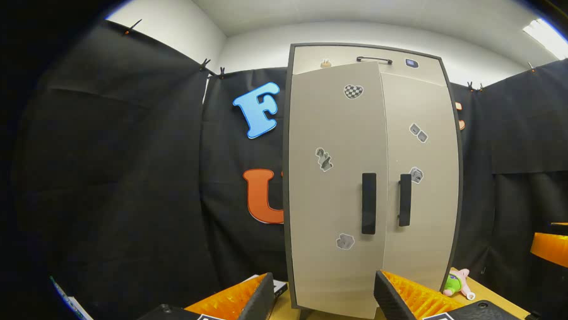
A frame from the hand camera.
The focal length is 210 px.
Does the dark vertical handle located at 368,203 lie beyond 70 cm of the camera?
no
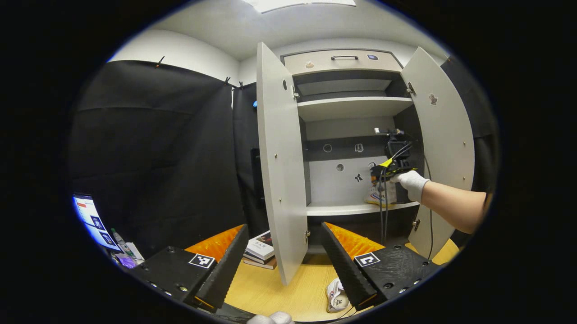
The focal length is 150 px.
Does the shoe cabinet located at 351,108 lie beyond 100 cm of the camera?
no
